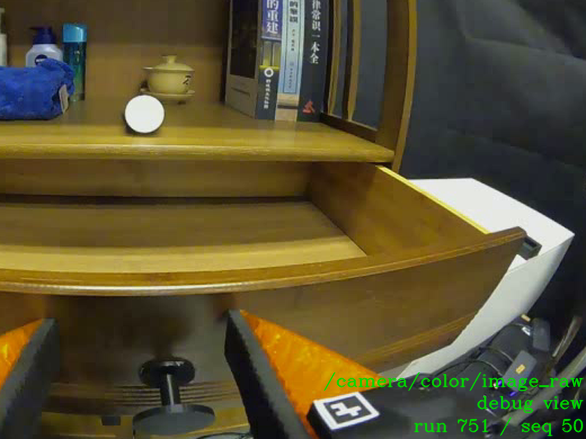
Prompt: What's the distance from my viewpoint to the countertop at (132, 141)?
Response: 12.0 in.

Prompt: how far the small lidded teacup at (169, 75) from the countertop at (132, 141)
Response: 10.6 in.

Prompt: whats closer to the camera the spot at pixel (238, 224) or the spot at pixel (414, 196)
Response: The spot at pixel (414, 196).

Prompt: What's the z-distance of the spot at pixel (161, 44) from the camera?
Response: 22.1 in.

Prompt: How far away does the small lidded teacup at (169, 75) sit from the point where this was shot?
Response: 19.9 in.

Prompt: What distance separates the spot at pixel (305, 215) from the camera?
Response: 20.3 in.

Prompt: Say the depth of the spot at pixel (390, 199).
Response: 15.9 in.

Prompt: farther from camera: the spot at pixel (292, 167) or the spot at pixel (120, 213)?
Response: The spot at pixel (292, 167).

